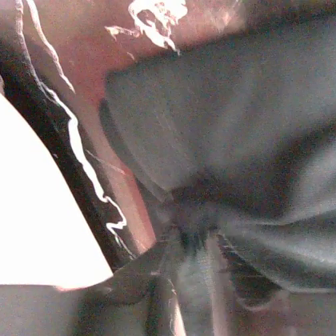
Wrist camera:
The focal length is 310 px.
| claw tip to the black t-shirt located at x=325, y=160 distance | 68 millimetres. |
